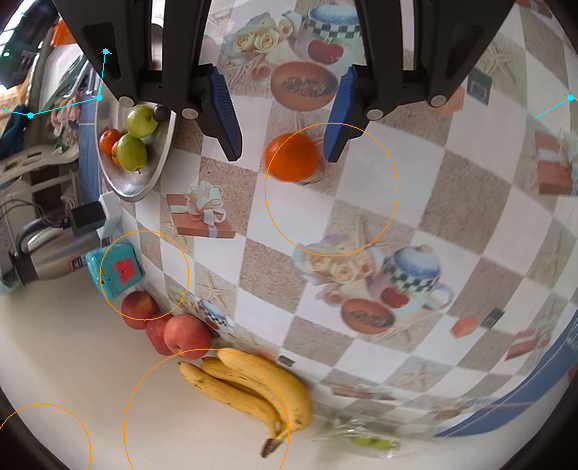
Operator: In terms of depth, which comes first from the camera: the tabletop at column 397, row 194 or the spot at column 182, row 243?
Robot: tabletop at column 397, row 194
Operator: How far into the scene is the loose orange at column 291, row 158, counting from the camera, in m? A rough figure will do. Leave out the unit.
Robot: 0.14
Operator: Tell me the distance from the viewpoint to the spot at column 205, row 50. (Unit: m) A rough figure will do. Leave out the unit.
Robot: 0.16
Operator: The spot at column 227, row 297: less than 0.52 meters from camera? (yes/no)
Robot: Yes
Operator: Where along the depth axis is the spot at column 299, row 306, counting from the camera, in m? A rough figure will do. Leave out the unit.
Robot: 0.20
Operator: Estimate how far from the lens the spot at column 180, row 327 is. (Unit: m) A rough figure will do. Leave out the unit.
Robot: 0.26
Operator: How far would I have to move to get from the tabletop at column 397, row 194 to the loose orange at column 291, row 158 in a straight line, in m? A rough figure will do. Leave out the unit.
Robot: 0.08
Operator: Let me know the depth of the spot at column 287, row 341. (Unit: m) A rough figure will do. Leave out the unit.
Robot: 0.22
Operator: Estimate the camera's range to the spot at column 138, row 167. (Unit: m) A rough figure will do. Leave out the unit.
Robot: 0.22
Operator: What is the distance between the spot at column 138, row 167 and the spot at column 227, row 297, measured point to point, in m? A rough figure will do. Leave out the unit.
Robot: 0.19
